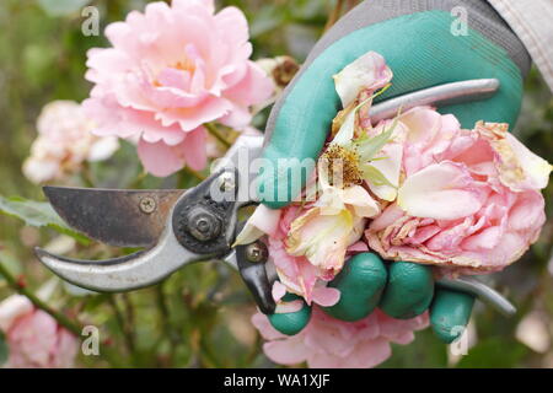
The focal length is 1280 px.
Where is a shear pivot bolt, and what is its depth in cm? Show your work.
Position in the image: (203, 225)
Endpoints: (189, 213), (216, 236)
Size in pixels = sqrt((216 - 189)^2 + (236 - 213)^2) = 35 px
Actual size ≈ 1.5 cm
Distance = focal length * actual size / size in pixels = 1280 * 1.5 / 35 = 54.9 cm
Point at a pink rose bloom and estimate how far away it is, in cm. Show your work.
Position in the image: (338, 340)
Endpoints: (263, 345), (427, 324)
Size in pixels = sqrt((427 - 263)^2 + (345 - 324)^2) = 165 px
Actual size ≈ 7.5 cm
Distance = focal length * actual size / size in pixels = 1280 * 7.5 / 165 = 58.2 cm
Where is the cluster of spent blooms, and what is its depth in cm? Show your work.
Position in the image: (64, 143)
Endpoints: (23, 173), (92, 122)
Size in pixels = sqrt((92 - 23)^2 + (173 - 122)^2) = 86 px
Actual size ≈ 5.1 cm
Distance = focal length * actual size / size in pixels = 1280 * 5.1 / 86 = 75.9 cm
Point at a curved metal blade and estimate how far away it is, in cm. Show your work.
Position in the image: (123, 267)
Endpoints: (54, 273), (200, 257)
Size in pixels = sqrt((200 - 54)^2 + (273 - 257)^2) = 147 px
Actual size ≈ 6.2 cm
Distance = focal length * actual size / size in pixels = 1280 * 6.2 / 147 = 54.0 cm
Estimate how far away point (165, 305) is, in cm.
71.7
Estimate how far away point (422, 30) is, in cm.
56.1
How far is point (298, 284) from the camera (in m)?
0.53
